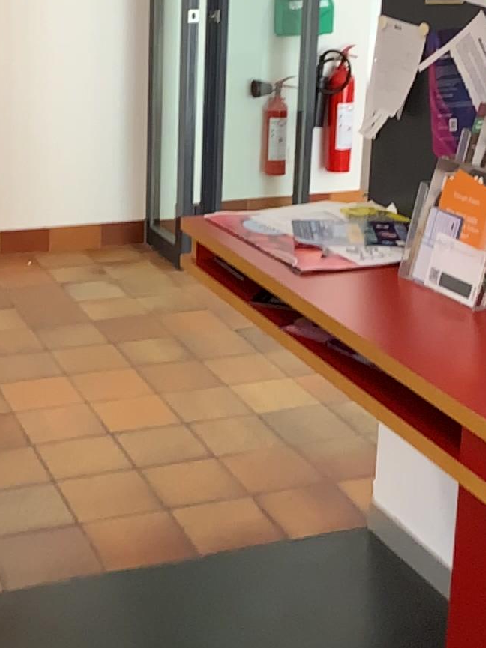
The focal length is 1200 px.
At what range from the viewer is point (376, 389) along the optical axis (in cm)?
207

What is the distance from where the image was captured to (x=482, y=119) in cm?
232

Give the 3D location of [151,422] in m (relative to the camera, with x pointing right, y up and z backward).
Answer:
(-0.29, -0.31, -3.81)

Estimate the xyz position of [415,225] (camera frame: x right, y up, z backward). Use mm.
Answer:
(361, 205, -2516)

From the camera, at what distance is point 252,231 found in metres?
2.66

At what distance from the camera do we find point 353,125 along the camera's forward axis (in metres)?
3.02

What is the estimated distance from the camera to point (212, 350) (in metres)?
4.44

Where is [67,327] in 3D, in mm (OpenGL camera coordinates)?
(-675, -13, -4583)

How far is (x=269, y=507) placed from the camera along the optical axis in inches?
132

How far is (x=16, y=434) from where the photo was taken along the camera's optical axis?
368cm

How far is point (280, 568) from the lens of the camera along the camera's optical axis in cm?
304

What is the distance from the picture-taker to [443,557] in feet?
9.81
